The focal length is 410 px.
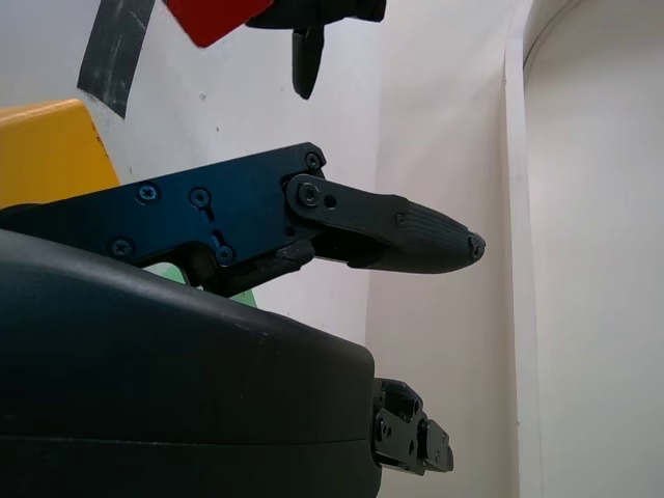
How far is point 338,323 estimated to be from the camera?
56.5 centimetres

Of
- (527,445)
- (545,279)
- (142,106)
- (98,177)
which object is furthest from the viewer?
(545,279)

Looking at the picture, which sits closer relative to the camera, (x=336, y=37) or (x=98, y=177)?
(x=98, y=177)

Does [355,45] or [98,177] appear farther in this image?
[355,45]

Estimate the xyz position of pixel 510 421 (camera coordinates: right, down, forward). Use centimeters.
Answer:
(26.8, 27.0, 63.7)

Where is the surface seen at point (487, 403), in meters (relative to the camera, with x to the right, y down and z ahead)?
(0.252, 0.263, 0.697)

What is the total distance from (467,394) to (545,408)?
0.134 m

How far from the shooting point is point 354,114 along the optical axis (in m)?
0.637

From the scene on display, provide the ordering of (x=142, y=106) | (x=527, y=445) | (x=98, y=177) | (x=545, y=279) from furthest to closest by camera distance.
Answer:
(x=545, y=279) > (x=527, y=445) > (x=142, y=106) > (x=98, y=177)

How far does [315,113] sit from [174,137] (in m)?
0.262

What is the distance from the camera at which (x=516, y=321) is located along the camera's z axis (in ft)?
2.101

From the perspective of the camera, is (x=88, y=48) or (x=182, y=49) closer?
(x=88, y=48)

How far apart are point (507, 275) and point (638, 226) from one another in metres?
0.244

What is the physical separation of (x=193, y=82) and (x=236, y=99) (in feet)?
0.187

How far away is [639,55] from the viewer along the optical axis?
771 millimetres

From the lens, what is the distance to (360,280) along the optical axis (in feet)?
2.207

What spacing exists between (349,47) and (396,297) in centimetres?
45.5

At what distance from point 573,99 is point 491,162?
0.191 meters

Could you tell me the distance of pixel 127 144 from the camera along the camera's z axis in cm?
22.5

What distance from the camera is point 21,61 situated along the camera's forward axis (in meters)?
0.170

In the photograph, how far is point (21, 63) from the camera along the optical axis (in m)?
0.170

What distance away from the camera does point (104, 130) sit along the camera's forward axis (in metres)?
0.210

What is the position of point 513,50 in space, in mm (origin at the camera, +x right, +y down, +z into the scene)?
(321, -373, 754)
